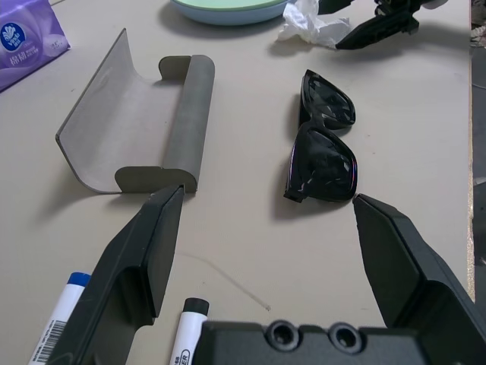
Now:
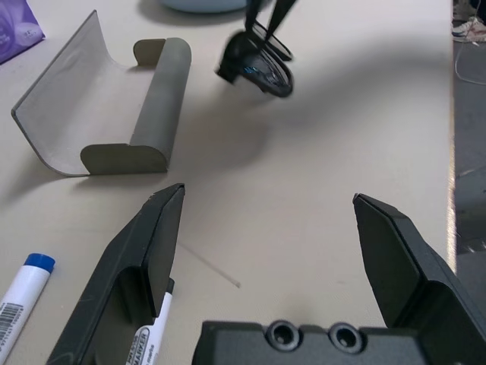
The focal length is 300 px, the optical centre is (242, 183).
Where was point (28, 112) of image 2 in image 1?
[68, 135]
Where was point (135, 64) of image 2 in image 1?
[159, 78]
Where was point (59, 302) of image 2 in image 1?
hidden
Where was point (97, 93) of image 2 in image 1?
[125, 109]
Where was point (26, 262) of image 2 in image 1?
[69, 281]
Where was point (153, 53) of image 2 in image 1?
[178, 70]
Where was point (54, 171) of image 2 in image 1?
[88, 188]
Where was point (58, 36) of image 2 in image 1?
[83, 46]
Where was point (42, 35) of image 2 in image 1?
[68, 45]
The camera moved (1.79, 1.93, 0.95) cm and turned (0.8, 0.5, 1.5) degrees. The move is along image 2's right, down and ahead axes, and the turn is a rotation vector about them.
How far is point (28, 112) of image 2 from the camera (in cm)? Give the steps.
Match in image 1: (68, 135)
Lens distortion: small
Without the rotation = (68, 135) rotated by (-0.8, -0.5, -1.5) degrees = (64, 144)
Shift in x = 64 - 28 = 36 px
Pixels from centre = 64 - 242 = -178 px
Depth = (focal length · move right - pixels from centre · move ahead) / shift = (300 · 1.79 - (-178) · 0.95) / 36 = (537 - (-169.1)) / 36 = 706.1 / 36 = 19.6 cm
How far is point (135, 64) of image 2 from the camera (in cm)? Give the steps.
Match in image 1: (159, 78)
Lens distortion: small
Without the rotation = (159, 78) rotated by (-0.8, -0.5, -1.5) degrees = (154, 85)
Shift in y = 85 - 64 = 21 px
Pixels from centre = 85 - 183 = -98 px
Depth = (focal length · move down - pixels from centre · move ahead) / shift = (300 · 1.93 - (-98) · 0.95) / 21 = (579 - (-93.1)) / 21 = 672.1 / 21 = 32.0 cm
